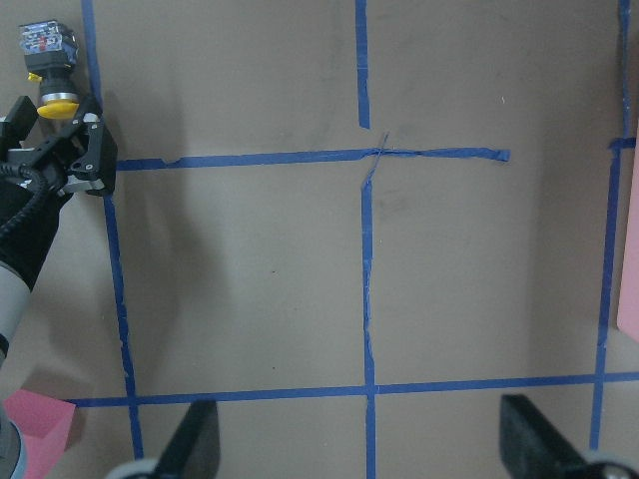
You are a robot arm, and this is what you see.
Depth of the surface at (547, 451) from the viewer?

4.5 in

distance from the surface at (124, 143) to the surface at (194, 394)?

10.1 in

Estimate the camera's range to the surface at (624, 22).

16.2 in

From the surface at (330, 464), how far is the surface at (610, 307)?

12.9 in

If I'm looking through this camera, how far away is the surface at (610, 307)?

18.1 in

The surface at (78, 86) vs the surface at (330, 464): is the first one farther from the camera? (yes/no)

no

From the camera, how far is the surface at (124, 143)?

16.9 in

